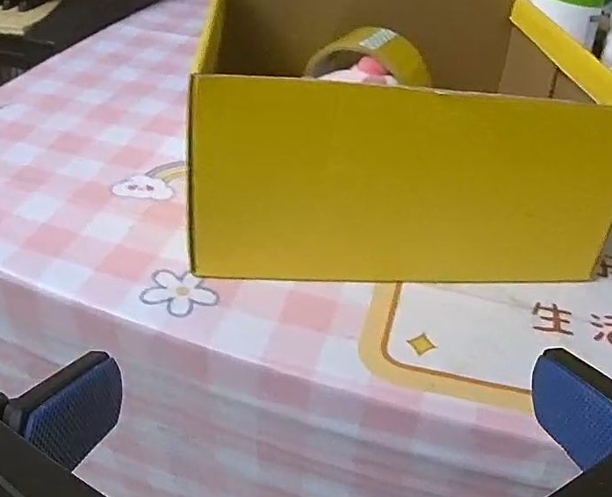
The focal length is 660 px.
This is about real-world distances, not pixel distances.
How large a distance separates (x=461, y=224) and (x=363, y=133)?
0.08 meters

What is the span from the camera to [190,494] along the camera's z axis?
0.39 m

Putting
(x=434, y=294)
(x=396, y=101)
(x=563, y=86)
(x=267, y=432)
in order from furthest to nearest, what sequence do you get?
(x=563, y=86), (x=434, y=294), (x=267, y=432), (x=396, y=101)

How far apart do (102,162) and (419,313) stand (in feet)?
0.79

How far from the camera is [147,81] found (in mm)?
555

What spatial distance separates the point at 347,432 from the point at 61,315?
164 mm

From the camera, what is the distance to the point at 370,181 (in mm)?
323

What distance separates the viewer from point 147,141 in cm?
46.8

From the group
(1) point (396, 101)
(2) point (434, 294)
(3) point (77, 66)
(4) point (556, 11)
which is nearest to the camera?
(1) point (396, 101)

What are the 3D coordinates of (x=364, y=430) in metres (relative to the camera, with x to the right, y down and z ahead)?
(0.028, 0.089, 0.310)

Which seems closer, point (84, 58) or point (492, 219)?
point (492, 219)

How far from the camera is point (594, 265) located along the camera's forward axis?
374mm

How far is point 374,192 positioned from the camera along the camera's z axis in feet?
1.07

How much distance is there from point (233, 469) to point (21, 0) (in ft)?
1.94

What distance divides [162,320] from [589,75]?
289 mm

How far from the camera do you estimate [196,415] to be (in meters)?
0.34

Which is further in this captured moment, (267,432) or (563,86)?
(563,86)

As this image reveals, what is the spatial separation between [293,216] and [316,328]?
0.192 feet

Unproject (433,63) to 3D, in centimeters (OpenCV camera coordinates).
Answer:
(10.2, -14.8, 50.7)

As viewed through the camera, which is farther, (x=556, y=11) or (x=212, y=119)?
(x=556, y=11)

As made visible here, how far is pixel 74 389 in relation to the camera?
119 millimetres

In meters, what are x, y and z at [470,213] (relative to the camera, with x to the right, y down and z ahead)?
(0.087, -0.018, 0.340)

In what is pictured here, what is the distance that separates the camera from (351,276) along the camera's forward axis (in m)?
0.36
